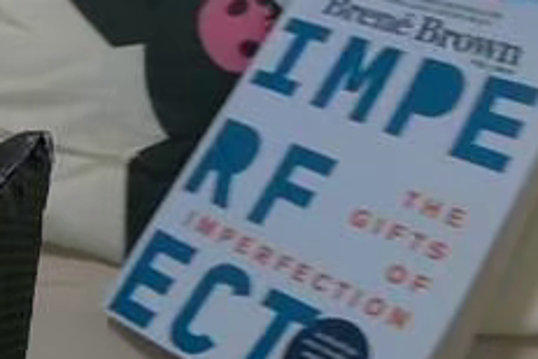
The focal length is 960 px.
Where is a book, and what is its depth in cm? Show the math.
Pixel: (315, 262)
Endpoints: (214, 125), (503, 260)
Size in the image = √((503 - 214)² + (260 - 125)²) = 319 px
Actual size ≈ 13.9 cm
Depth = focal length × actual size / size in the image = 960 × 13.9 / 319 = 41.8 cm
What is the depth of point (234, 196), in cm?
41.4
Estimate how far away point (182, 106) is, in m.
0.45
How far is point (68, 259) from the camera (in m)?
0.43
